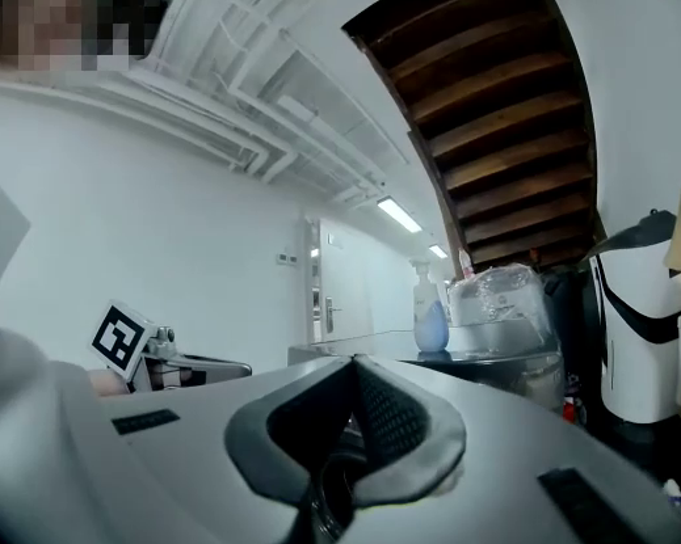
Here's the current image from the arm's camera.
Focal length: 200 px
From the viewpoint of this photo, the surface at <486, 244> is 1.56 m away.
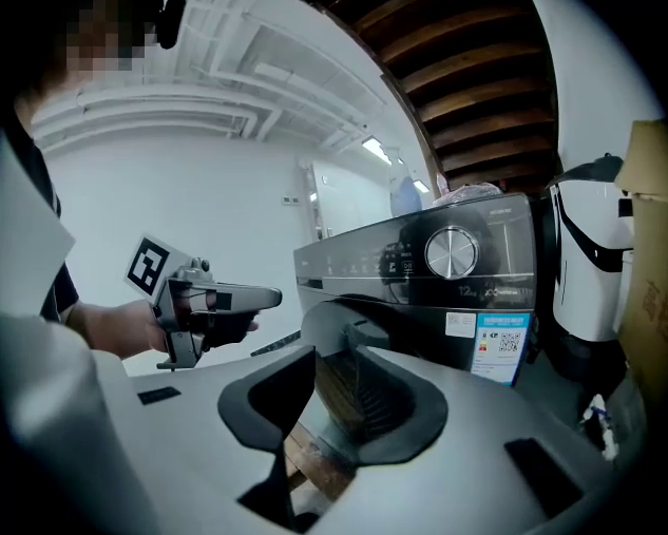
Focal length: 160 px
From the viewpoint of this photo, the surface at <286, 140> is 1.63 m away.
